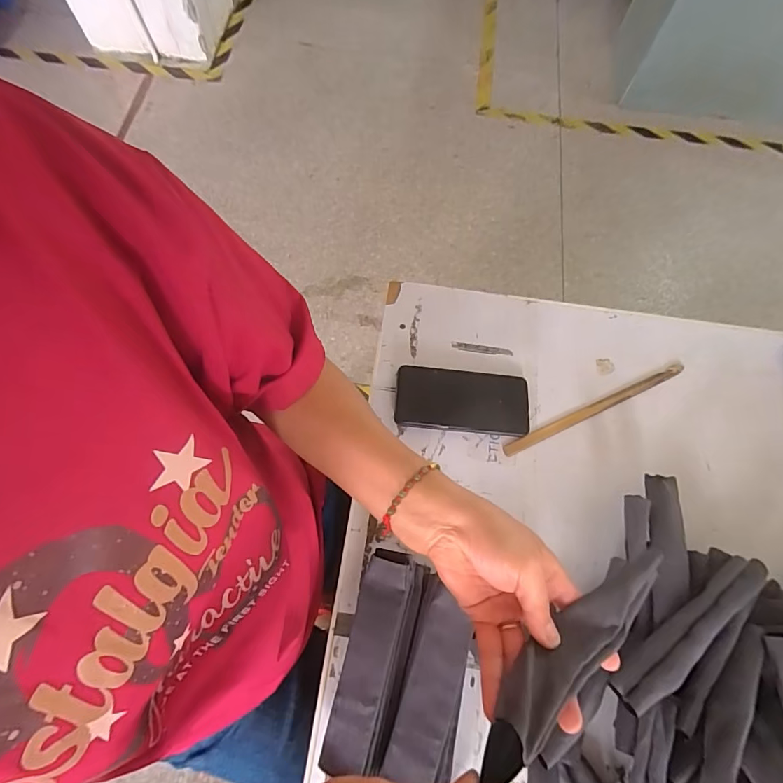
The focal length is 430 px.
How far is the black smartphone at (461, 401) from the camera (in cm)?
53.9
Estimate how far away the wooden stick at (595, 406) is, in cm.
54.5
